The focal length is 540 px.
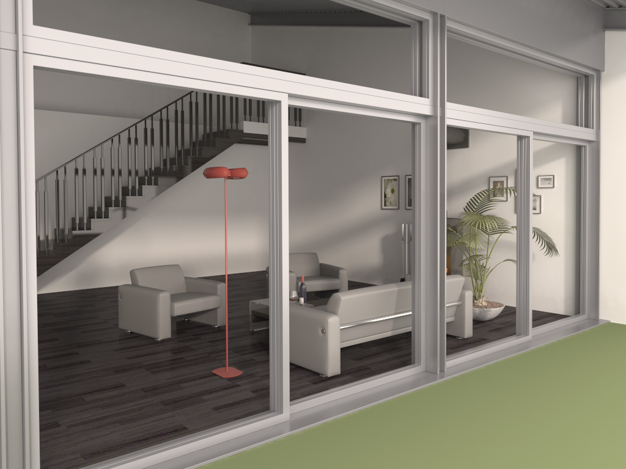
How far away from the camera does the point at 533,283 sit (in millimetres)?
7386

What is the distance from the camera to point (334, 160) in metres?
10.4

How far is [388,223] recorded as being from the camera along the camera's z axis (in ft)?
30.8

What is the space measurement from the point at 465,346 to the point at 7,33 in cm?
479

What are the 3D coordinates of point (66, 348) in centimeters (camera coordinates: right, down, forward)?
(-252, 138, 555)

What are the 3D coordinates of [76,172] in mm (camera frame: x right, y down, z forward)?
(-3600, -624, 8234)

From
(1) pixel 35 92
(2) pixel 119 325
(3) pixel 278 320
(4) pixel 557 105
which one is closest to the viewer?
(3) pixel 278 320

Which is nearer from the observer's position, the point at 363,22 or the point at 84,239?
the point at 84,239

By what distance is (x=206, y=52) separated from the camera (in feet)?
38.8

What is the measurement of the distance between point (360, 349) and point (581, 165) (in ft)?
12.1

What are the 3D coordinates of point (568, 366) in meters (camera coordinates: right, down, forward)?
(2.30, 1.38, 4.87)

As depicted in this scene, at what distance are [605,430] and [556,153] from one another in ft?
14.4

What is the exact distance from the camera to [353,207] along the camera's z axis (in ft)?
33.0

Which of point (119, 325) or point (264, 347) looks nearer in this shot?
point (264, 347)

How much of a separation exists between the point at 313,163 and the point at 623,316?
6178 mm

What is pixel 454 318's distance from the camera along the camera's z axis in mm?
5858

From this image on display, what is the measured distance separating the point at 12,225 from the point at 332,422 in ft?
7.68

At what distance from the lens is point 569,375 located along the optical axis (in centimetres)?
462

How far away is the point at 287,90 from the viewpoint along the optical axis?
3.59m

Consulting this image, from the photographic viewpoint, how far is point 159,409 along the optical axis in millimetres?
3911

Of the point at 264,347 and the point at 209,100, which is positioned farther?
the point at 209,100

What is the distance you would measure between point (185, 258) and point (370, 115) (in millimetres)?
7113

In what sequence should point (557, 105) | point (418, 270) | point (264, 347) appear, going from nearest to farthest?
point (418, 270) < point (264, 347) < point (557, 105)
